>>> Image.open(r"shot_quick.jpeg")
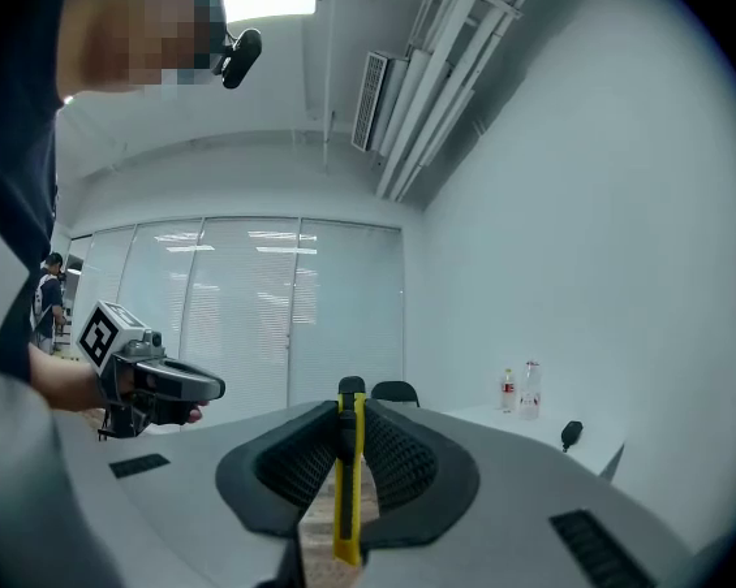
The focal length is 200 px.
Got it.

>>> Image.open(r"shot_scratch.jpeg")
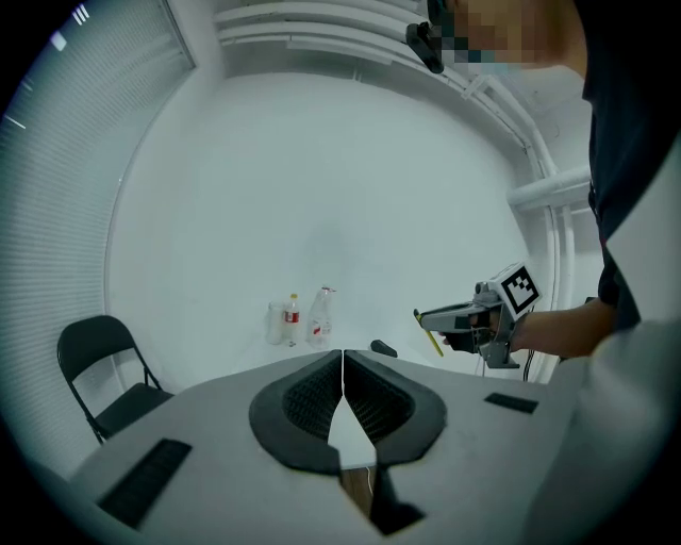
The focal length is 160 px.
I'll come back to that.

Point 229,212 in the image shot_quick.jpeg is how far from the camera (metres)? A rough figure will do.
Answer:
Somewhere near 1.9 m.
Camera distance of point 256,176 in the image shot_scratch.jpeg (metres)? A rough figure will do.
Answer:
I'd say 0.7 m.
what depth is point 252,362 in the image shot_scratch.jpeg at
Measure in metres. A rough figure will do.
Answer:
The camera is 0.5 m from point 252,362 in the image shot_scratch.jpeg.
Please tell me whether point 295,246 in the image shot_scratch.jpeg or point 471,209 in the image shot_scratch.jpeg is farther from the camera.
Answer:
Farther: point 471,209 in the image shot_scratch.jpeg
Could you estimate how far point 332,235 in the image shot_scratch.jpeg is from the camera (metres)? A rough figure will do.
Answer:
About 0.8 m from the camera.
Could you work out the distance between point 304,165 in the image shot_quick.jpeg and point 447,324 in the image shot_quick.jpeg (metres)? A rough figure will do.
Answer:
My estimate is 2.5 m.
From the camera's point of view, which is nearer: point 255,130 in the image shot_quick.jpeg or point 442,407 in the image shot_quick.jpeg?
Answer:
Should be point 442,407 in the image shot_quick.jpeg.
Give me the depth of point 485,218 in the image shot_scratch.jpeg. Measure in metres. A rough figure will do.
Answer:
1.0 m.
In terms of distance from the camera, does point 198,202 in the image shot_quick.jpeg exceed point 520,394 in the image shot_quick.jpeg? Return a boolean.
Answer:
True
